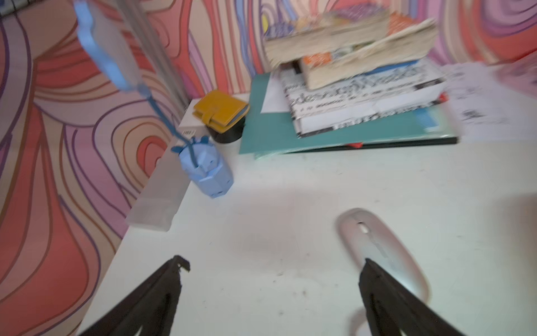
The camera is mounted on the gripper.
Q: how far are the fingertips from the white mouse?
19.4 cm away.
